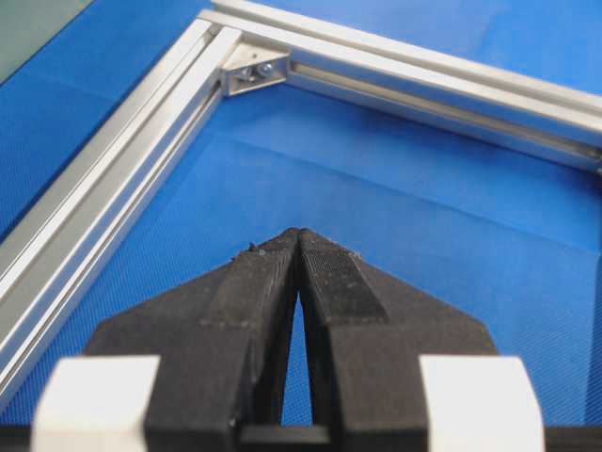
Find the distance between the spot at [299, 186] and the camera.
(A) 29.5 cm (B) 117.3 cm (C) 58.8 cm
A
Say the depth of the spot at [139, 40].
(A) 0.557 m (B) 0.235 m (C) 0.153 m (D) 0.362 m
D
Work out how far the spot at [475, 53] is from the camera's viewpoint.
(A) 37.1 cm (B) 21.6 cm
A
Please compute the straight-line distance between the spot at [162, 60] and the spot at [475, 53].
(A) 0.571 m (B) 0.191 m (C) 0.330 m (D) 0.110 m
B
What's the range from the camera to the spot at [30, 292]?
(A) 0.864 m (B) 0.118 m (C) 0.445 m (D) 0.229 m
D
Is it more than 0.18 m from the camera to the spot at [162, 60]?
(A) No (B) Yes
B
